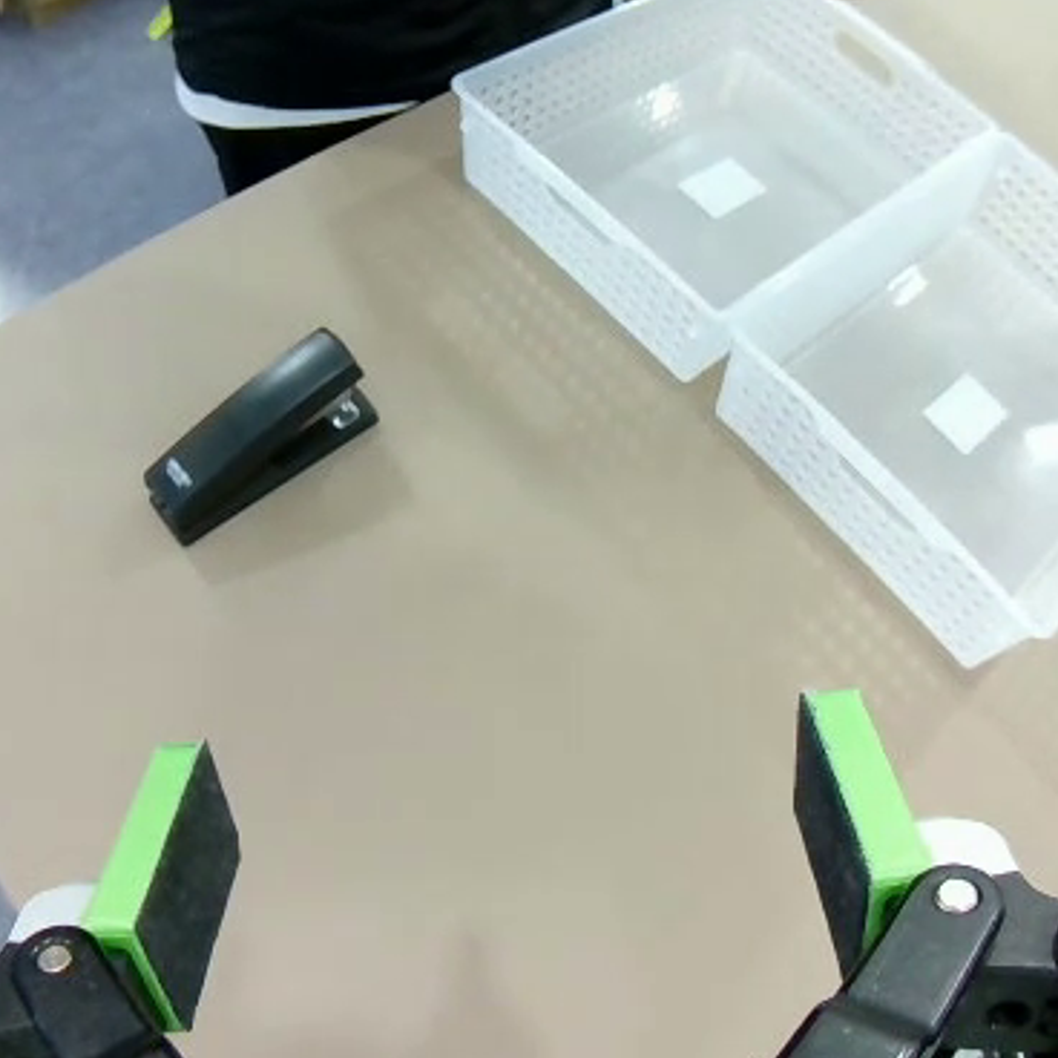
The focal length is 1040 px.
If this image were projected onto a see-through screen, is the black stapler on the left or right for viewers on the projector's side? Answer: left
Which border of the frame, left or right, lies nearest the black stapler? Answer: left
